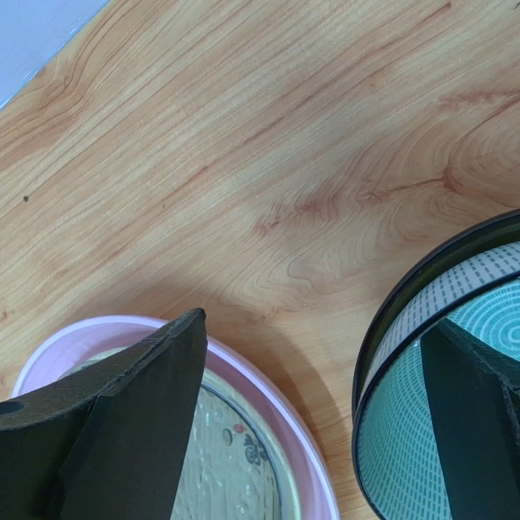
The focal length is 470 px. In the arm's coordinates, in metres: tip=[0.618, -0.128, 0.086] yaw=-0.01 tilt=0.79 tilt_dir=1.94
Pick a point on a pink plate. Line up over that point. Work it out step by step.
Pink plate: at (105, 333)
Where the gripper would land: (364, 287)
Error right in the image ≈ -0.122 m
Error up in the image ≈ -0.027 m
Image right, in the arm's axes = (cos(yaw), sin(yaw)) = (cos(-0.01), sin(-0.01)) = (1.000, -0.010)
Image up, in the arm's axes = (-sin(yaw), cos(yaw)) = (0.010, 1.000)
Move = error right * image right + error up * image up = -0.122 * (1.000, -0.010) + (-0.027) * (0.010, 1.000) = (-0.122, -0.026) m
Goal = tip + move = (0.618, -0.128) + (-0.122, -0.026) = (0.496, -0.154) m
Length of the move = sqrt((-0.122)^2 + (-0.026)^2) = 0.125 m
Already lined up (within 0.02 m)? 0.125 >= 0.02, so no
